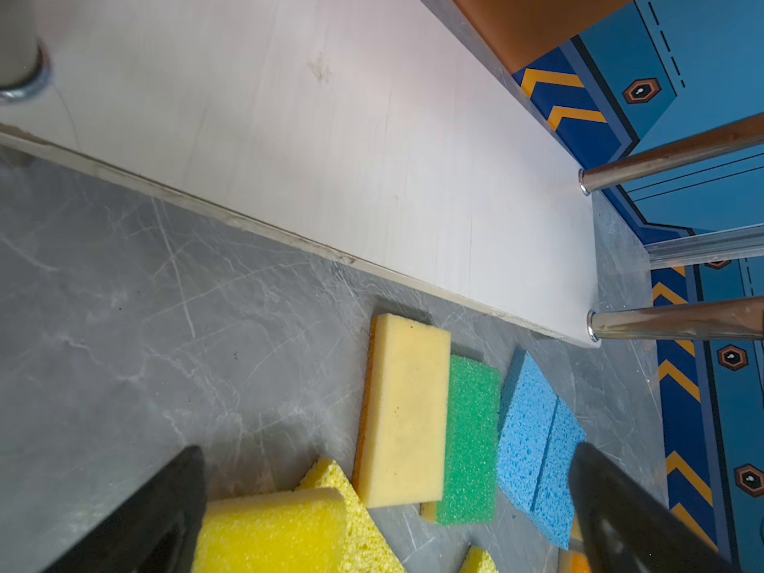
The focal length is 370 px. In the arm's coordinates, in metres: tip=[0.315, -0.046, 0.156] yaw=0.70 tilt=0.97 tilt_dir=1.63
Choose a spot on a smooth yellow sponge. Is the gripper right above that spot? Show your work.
Smooth yellow sponge: at (268, 539)
Where the gripper would land: (207, 411)
Gap right in the image ≈ 0.021 m
Gap up in the image ≈ -0.050 m
Image right, in the arm's axes = (cos(yaw), sin(yaw)) = (cos(0.70), sin(0.70)) = (0.765, 0.644)
Image up, in the arm's axes = (-sin(yaw), cos(yaw)) = (-0.644, 0.765)
Move = gap right · image right + gap up · image up = 0.021 · (0.765, 0.644) + (-0.050) · (-0.644, 0.765) = (0.048, -0.025) m
New position = tip + move = (0.315, -0.046) + (0.048, -0.025) = (0.363, -0.071) m
Length of the move = √(0.048² + (-0.025)²) = 0.054 m
Lined up (within 0.02 m)? 0.054 ≥ 0.02, so no
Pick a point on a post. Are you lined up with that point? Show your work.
Post: at (705, 321)
Where the gripper would land: (207, 411)
Gap right in the image ≈ 0.343 m
Gap up in the image ≈ 0.051 m
Image right, in the arm's axes = (cos(yaw), sin(yaw)) = (cos(0.70), sin(0.70)) = (0.765, 0.644)
Image up, in the arm's axes = (-sin(yaw), cos(yaw)) = (-0.644, 0.765)
Move = gap right · image right + gap up · image up = 0.343 · (0.765, 0.644) + 0.051 · (-0.644, 0.765) = (0.230, 0.260) m
New position = tip + move = (0.315, -0.046) + (0.230, 0.260) = (0.545, 0.214) m
Length of the move = √(0.230² + 0.260²) = 0.347 m
Lined up (within 0.02 m)? 0.347 ≥ 0.02, so no
